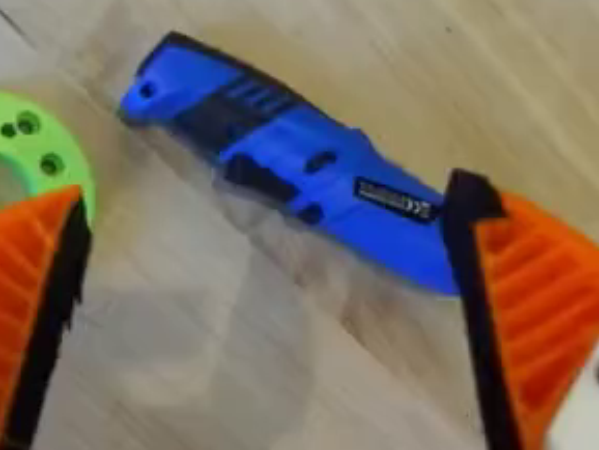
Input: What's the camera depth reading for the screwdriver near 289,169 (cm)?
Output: 34 centimeters
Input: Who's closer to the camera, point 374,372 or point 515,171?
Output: point 374,372
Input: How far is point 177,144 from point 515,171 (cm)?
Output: 21 centimeters
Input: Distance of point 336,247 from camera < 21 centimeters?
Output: nope
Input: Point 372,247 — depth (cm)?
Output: 36 centimeters
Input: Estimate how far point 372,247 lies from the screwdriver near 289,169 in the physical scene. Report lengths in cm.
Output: 6 centimeters
